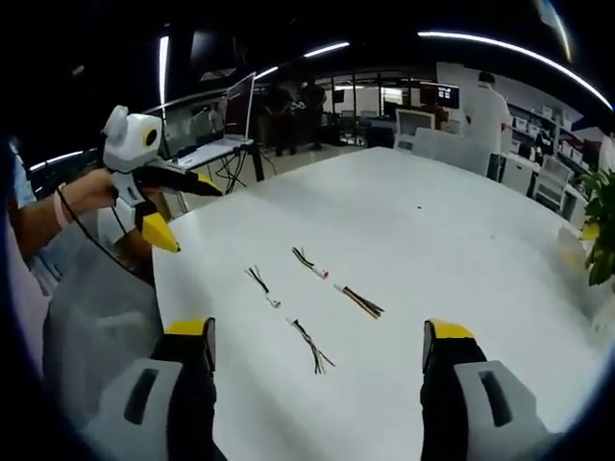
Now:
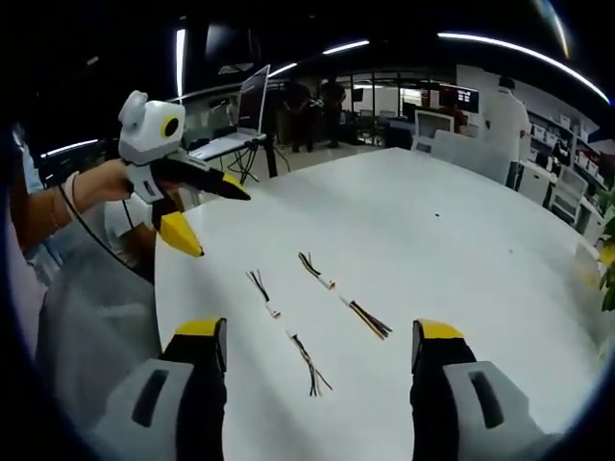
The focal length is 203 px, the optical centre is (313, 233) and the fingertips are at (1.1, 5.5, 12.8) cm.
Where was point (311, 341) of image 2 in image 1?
[311, 325]
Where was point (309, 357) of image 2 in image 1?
[311, 339]
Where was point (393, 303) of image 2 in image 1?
[383, 287]
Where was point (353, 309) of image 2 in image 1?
[346, 294]
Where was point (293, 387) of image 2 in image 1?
[298, 367]
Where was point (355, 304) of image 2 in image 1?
[348, 289]
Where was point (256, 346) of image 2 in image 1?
[259, 333]
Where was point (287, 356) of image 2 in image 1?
[290, 340]
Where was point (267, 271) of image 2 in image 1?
[264, 266]
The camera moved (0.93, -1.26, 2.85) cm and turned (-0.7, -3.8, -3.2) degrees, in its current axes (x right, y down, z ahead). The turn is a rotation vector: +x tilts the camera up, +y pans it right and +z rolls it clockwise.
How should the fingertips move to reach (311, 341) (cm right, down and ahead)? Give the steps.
Same point in image 1: (311, 325)
Lens distortion: too large to triangulate
Estimated depth ~ 21.6 cm
Right of the camera ~ -0.2 cm
Down from the camera ~ 12.8 cm
From the fingertips = (right, down, depth) - fingertips = (-0.2, 12.8, 21.6) - (1.1, 5.5, 12.8) = (-1.3, 7.3, 8.8) cm
Between the fingers? no
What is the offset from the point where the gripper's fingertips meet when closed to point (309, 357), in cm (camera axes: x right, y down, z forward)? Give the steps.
Same point in image 1: (311, 339)
Lens distortion: too large to triangulate
Estimated depth ~ 19.7 cm
Right of the camera ~ -0.4 cm
Down from the camera ~ 13.9 cm
From the fingertips = (right, down, depth) - fingertips = (-0.4, 13.9, 19.7) - (1.1, 5.5, 12.8) = (-1.5, 8.4, 6.9) cm
Between the fingers? no
